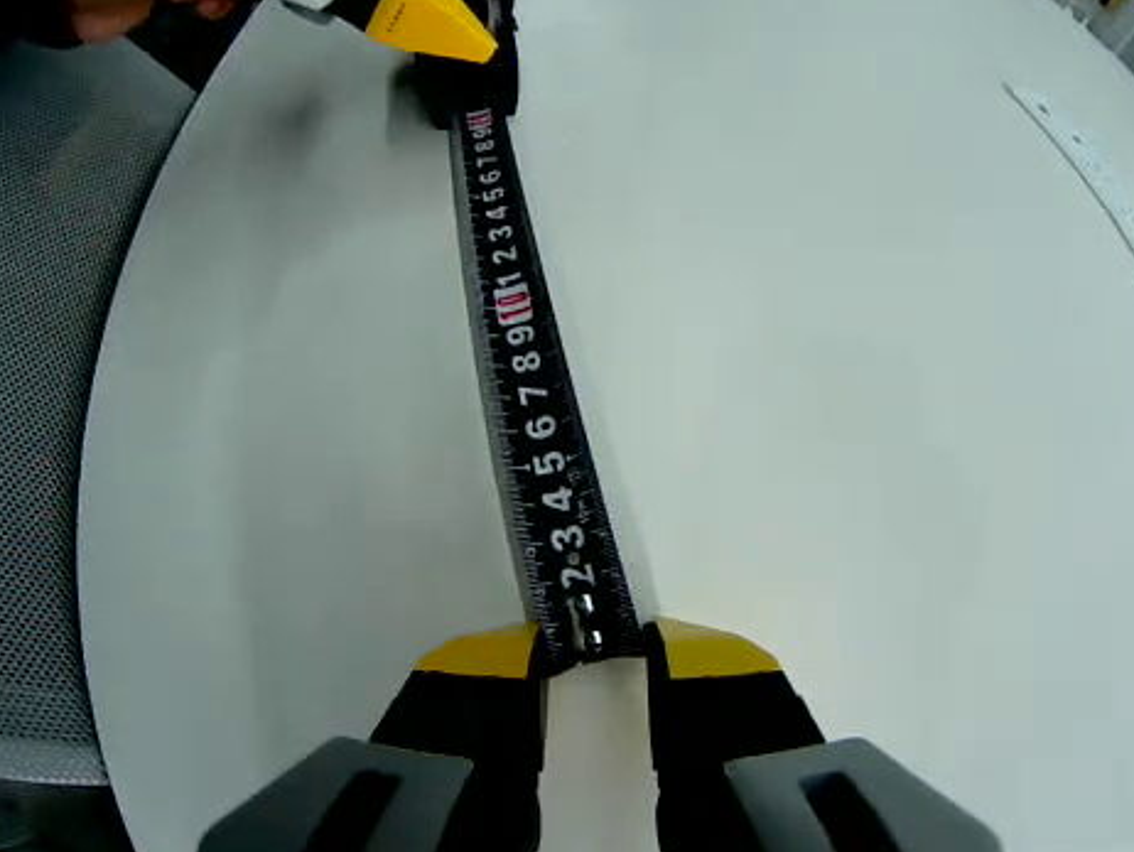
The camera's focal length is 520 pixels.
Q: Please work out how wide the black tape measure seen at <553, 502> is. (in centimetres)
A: Best guess: 2.4 centimetres.
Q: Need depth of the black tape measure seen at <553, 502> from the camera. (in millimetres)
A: It's roughly 128 millimetres from the lens.
